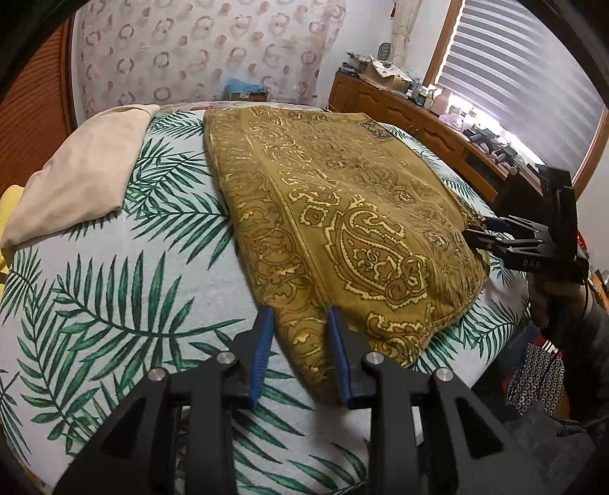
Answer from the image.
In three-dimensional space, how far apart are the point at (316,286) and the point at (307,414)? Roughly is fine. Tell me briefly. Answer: ~71 mm
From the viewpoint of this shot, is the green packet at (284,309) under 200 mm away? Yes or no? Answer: This image doesn't seem to have a green packet in it.
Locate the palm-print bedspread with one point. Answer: (114,289)
